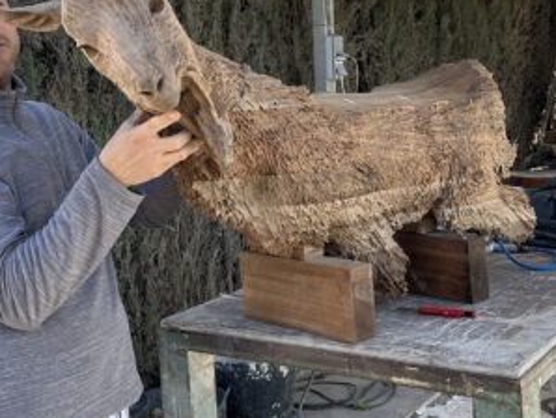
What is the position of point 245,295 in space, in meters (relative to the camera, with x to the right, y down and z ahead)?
(-0.07, 0.18, 1.61)

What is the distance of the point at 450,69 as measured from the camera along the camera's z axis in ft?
7.01

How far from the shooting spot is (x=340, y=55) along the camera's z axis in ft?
14.1

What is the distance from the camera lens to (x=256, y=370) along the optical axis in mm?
3395

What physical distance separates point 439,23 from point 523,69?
5.37 ft

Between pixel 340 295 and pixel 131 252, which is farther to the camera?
pixel 131 252

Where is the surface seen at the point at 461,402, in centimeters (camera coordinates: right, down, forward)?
(62, 65, 263)

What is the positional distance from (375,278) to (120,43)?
0.85m

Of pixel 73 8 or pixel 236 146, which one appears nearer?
pixel 73 8

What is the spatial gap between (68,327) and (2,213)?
25cm

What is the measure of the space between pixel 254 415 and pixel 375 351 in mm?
2204

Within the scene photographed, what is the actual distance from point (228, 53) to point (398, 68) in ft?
5.74

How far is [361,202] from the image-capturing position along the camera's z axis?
164 cm

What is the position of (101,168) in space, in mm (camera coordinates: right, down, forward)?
(-268, -62, 1156)

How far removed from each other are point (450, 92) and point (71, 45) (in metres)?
1.94

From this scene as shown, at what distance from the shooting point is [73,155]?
5.02 feet

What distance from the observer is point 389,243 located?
168 centimetres

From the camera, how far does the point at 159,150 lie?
115 centimetres

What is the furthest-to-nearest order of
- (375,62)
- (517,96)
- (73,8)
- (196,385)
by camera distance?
1. (517,96)
2. (375,62)
3. (196,385)
4. (73,8)

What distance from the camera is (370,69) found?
537cm

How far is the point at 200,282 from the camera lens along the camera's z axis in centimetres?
397

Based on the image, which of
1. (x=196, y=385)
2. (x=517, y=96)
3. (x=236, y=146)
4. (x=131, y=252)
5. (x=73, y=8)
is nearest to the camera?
(x=73, y=8)

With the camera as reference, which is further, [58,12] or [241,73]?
[241,73]
